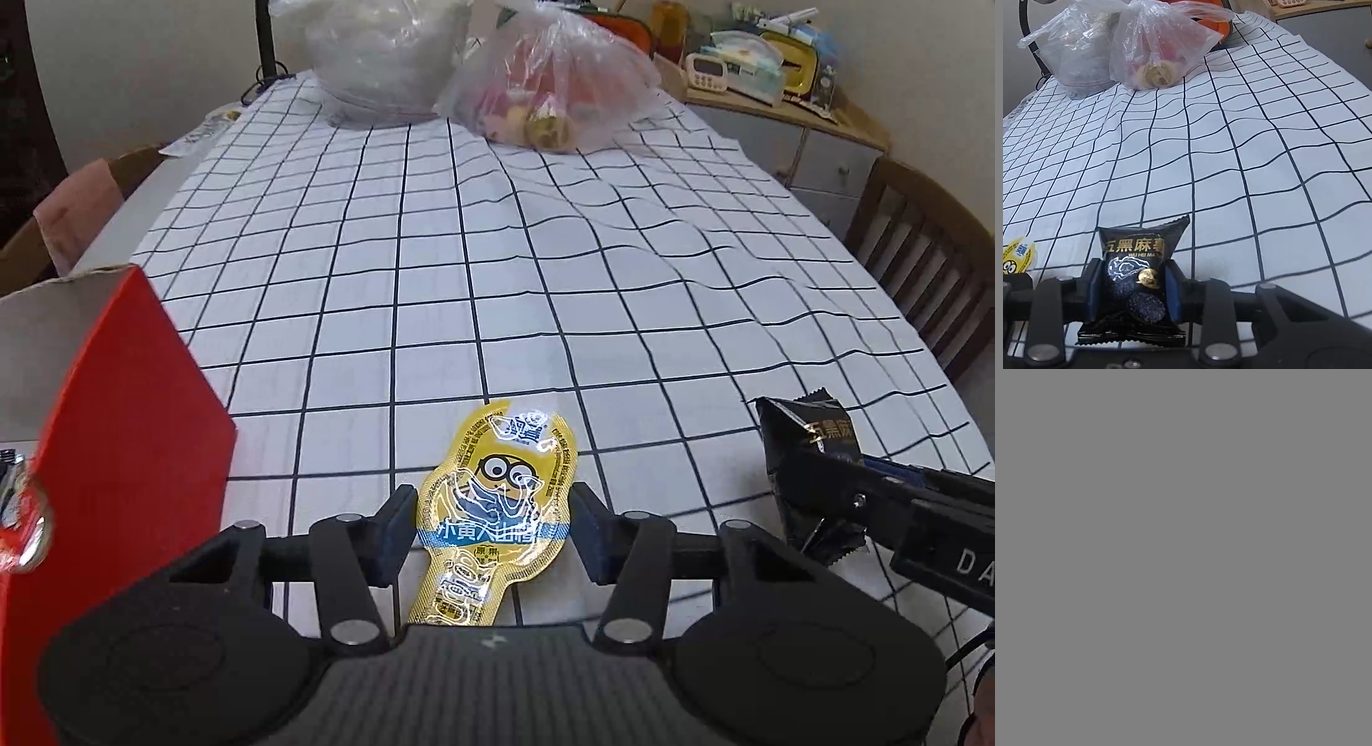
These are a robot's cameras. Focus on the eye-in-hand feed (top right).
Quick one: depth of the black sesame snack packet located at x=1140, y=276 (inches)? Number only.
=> 4.8
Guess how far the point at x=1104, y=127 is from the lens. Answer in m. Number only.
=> 0.440
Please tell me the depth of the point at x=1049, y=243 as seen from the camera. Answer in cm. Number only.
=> 27.2
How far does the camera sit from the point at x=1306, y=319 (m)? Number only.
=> 0.076
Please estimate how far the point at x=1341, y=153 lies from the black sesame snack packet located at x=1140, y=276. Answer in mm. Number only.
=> 205
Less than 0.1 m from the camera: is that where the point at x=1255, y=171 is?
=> no
